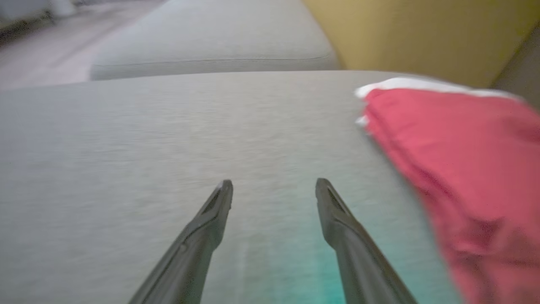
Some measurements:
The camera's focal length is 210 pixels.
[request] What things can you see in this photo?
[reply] Two dark gripper fingers, a grey surface, some bunched cloth with something white beside it, and a grey padded-looking shape in the background.
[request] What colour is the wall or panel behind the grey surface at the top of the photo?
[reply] Mustard yellow
[request] Could you estimate how far point (393,292) is from the camera? In m, please. Just the number.
[reply] 0.05
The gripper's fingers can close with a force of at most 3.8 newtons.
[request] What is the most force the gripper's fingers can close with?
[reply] 3.8 newtons
[request] please estimate depth for the spot at (455,169)
In m, please. Just the number.
[reply] 0.11
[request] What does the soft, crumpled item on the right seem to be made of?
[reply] Fabric
[request] How much distance separates the camera from point (118,239)? In m, please. Just the number.
[reply] 0.11
